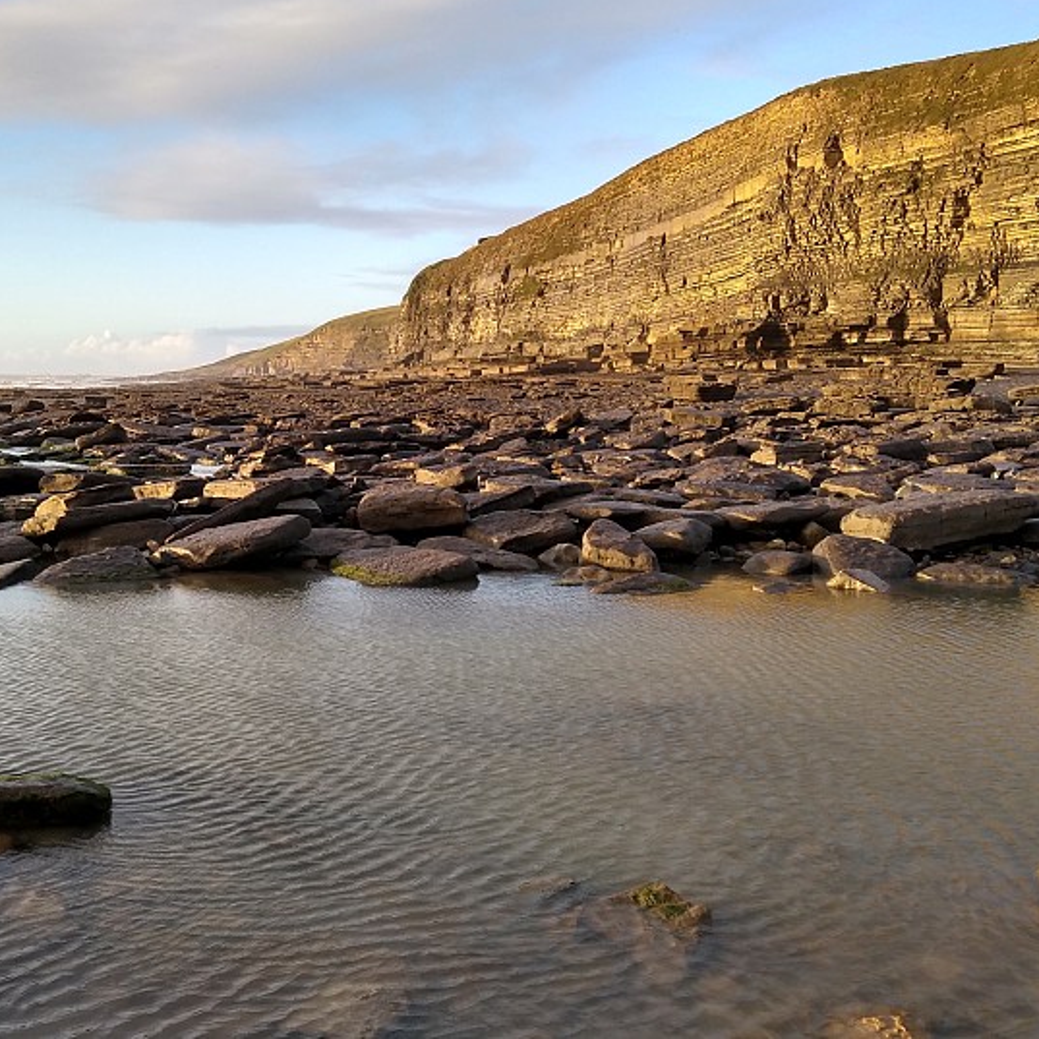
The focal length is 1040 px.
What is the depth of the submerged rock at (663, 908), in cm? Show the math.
Edges: (631, 888), (706, 924)
Actual size ≈ 30.2 cm
Size in pixels = sqrt((706 - 631)^2 + (924 - 888)^2) = 83 px
Depth = focal length * actual size / size in pixels = 1040 * 30.2 / 83 = 378.4 cm
